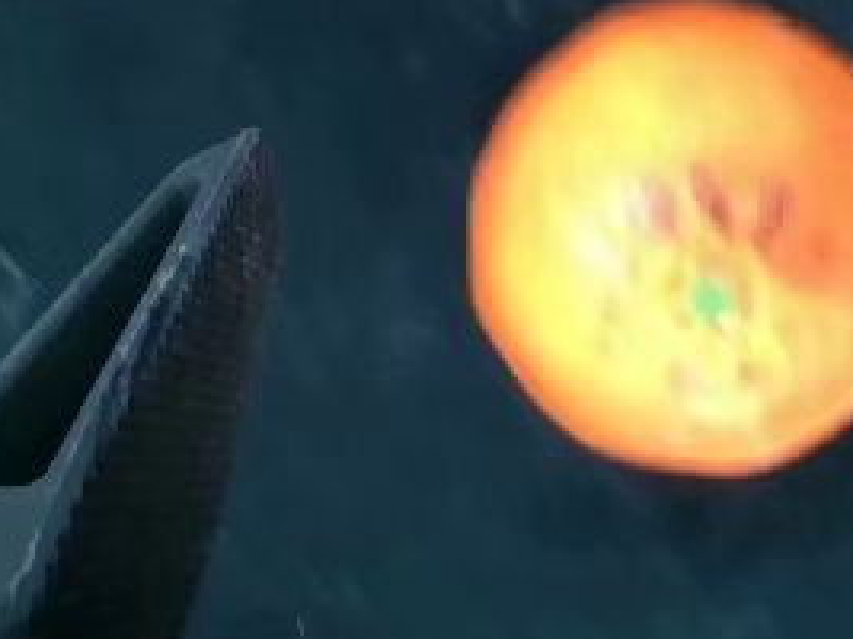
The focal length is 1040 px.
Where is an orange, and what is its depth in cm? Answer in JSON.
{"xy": [698, 238], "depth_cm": 13.5}
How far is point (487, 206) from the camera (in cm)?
14.8
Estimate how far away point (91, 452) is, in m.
0.07
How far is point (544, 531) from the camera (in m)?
0.21
